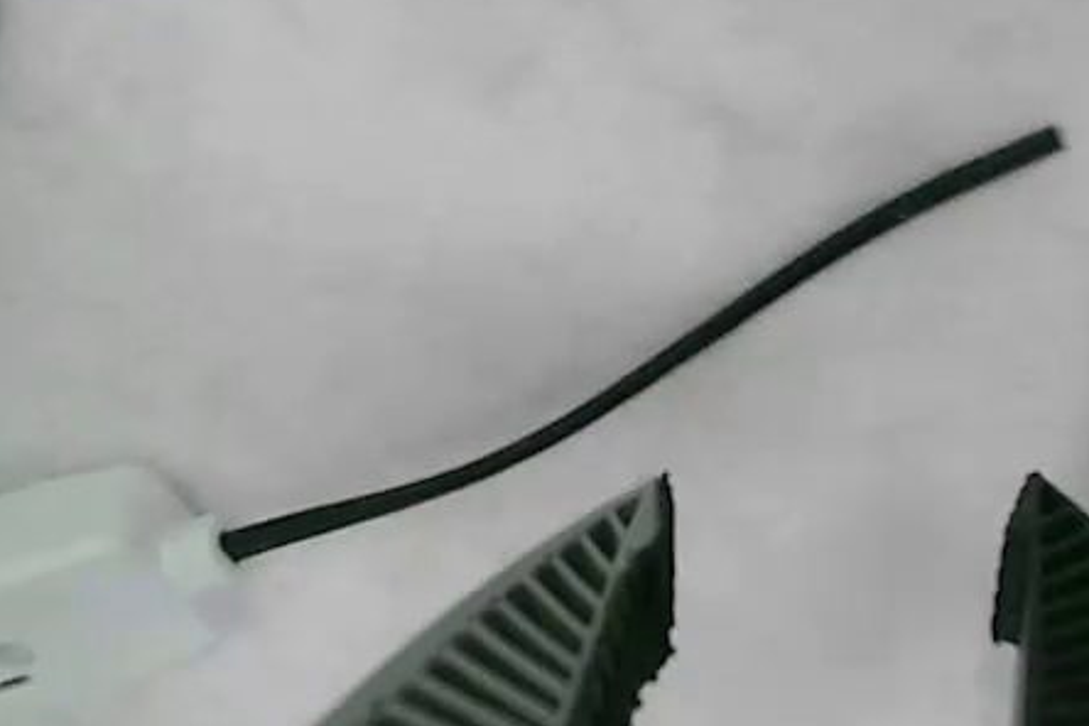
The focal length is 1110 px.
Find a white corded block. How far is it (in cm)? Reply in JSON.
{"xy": [82, 572], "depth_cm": 15.0}
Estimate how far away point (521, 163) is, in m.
0.128
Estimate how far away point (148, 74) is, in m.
0.119
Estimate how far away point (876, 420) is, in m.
0.155
